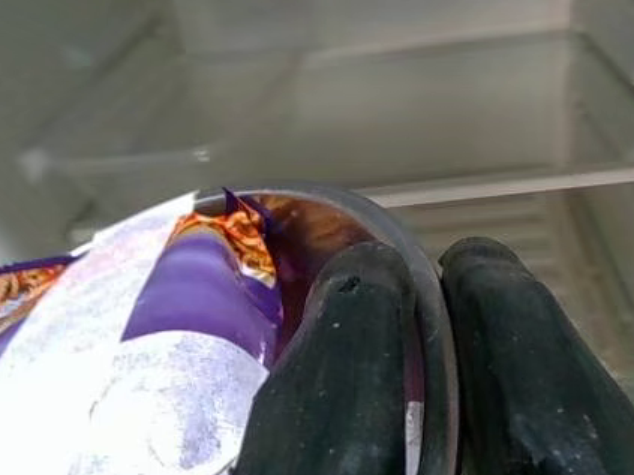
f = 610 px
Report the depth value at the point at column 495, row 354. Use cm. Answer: I'd say 7 cm.
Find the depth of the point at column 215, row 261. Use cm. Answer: Somewhere near 13 cm.
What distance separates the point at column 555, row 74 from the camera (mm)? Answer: Estimated at 525 mm.
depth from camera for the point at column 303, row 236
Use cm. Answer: Looks like 14 cm.
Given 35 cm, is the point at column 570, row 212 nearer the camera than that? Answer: No
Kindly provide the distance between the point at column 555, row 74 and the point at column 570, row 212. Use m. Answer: About 0.13 m.
